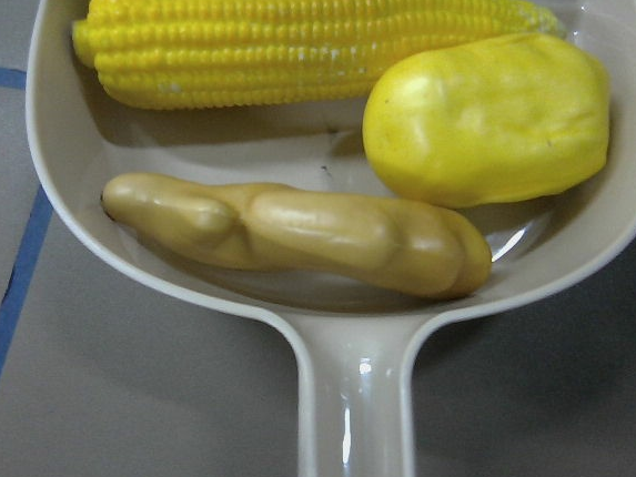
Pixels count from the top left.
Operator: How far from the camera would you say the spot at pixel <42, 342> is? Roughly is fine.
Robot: Roughly 9 inches from the viewpoint.
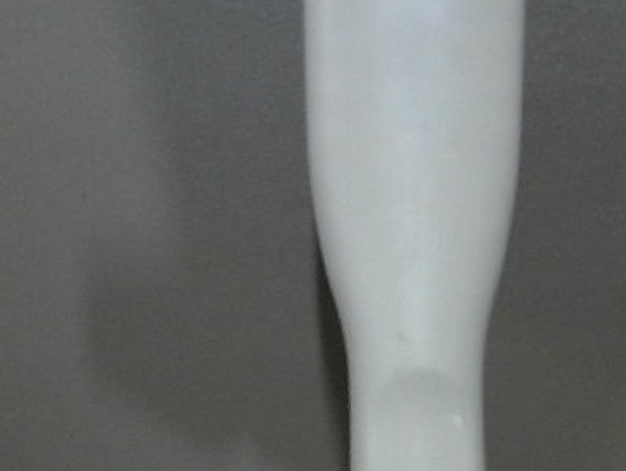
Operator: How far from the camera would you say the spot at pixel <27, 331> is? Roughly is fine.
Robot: Roughly 8 inches from the viewpoint.
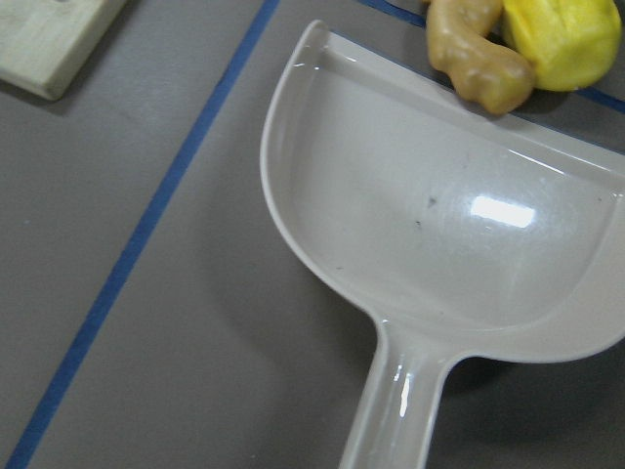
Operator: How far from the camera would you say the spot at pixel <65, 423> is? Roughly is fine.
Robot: Roughly 9 inches from the viewpoint.
